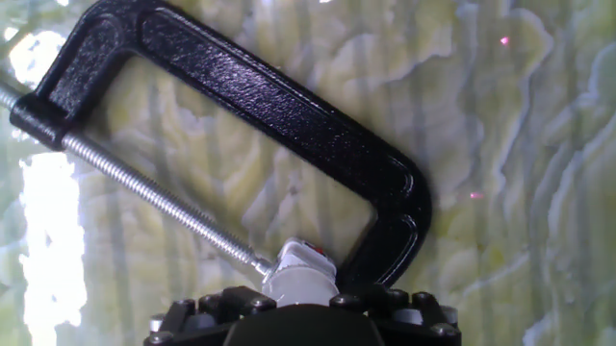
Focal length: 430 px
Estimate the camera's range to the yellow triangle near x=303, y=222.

I don't see any yellow triangle in this image.

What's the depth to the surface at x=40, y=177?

About 33.2 cm

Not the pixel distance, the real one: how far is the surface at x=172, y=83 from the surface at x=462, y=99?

About 22.1 cm

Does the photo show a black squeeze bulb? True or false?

False

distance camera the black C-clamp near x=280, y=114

About 32.1 cm

